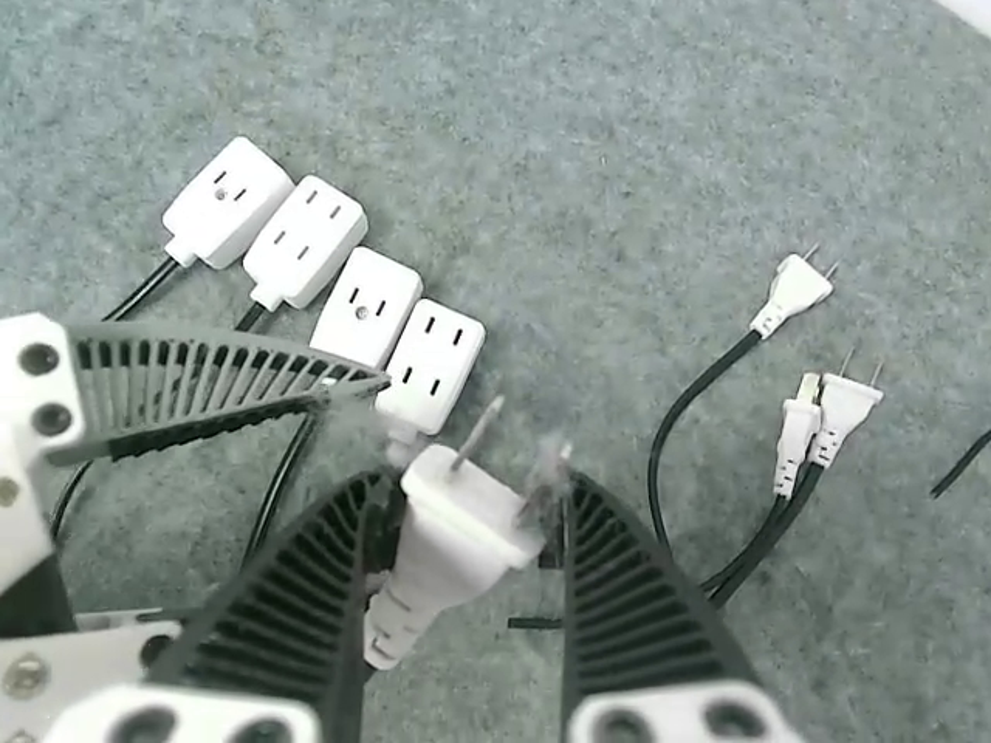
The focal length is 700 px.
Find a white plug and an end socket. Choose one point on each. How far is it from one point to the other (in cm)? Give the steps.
White plug: pixel (462, 534), depth ≈ 11.6 cm
End socket: pixel (434, 364), depth ≈ 26.8 cm
Difference across the image ≈ 3.7 cm
Depth difference = 26.8 - 11.6 = 15.2 cm
Distance = sqrt(difference across the image^2 + depth difference^2) = sqrt(3.7^2 + 15.2^2) = 15.6 cm
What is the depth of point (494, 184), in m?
0.311
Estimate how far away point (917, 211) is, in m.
0.324
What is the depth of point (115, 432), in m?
0.121
